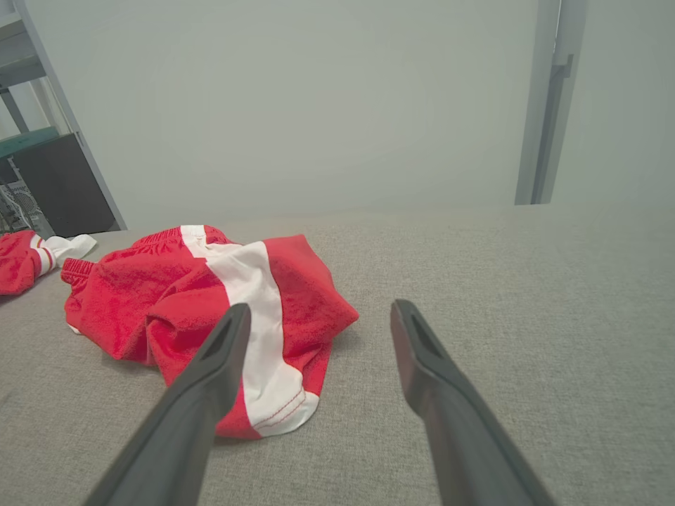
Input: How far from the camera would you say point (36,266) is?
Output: That's 39.3 cm.
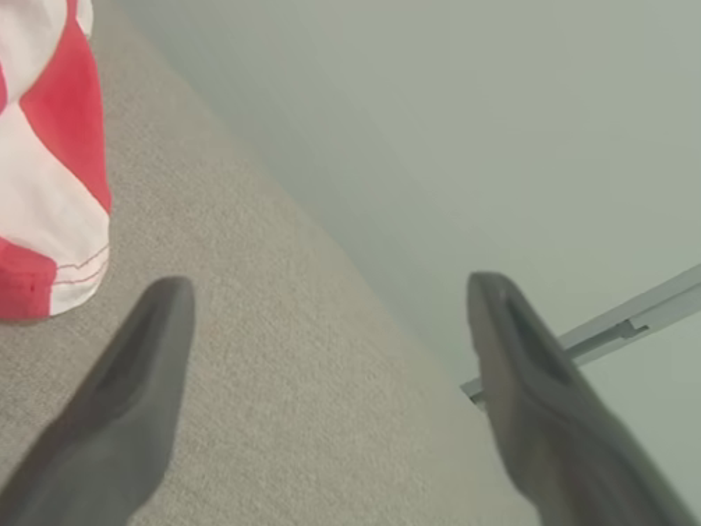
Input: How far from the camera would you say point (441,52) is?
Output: That's 70.2 cm.
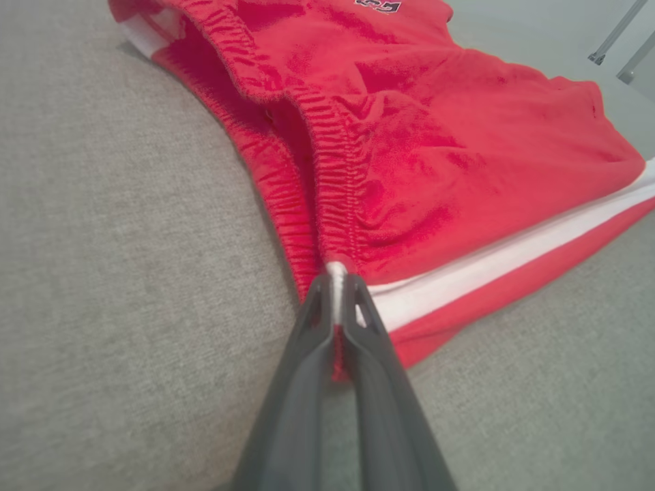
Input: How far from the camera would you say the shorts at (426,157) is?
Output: That's 15.4 cm.
